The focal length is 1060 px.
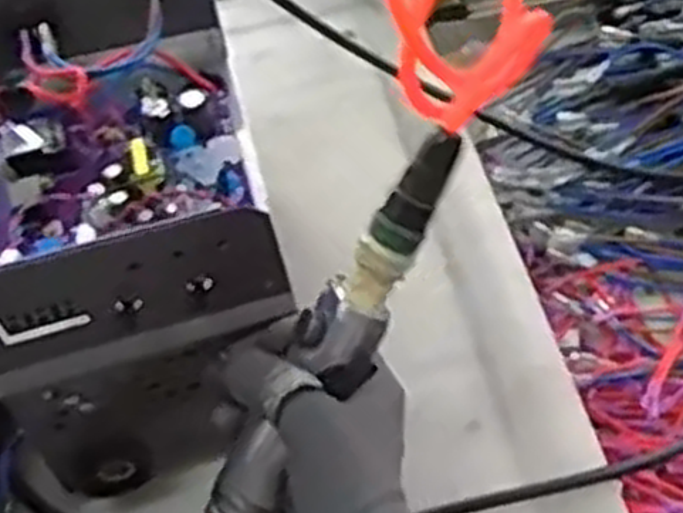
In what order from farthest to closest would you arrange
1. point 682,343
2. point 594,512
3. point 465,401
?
point 682,343 → point 465,401 → point 594,512

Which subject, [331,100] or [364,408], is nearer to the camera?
[364,408]

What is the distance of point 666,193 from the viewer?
0.792 m

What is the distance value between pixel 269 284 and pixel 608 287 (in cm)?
32.1

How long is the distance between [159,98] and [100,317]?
136 mm

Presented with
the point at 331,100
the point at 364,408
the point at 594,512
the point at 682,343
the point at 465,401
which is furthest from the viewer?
the point at 331,100

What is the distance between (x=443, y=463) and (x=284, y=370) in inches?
6.78

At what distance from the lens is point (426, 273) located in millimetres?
716

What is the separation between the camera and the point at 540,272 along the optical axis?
0.779 m

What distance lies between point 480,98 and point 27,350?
0.821 feet

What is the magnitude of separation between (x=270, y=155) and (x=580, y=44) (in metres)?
0.285

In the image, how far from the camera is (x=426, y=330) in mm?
693

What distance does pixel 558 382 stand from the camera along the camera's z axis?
64.2 centimetres

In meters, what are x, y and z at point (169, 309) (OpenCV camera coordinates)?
(-0.083, 0.025, 0.543)

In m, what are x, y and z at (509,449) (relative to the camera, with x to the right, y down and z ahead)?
(0.099, 0.114, 0.626)

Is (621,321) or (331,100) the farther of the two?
(331,100)

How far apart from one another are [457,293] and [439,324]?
0.026 meters

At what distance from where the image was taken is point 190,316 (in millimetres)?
548

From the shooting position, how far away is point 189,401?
0.620 meters

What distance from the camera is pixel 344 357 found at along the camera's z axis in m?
0.513

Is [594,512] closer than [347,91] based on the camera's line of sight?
Yes

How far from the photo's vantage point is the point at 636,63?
0.836m

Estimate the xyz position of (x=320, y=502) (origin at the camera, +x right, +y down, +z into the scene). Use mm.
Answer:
(-8, 113, 504)
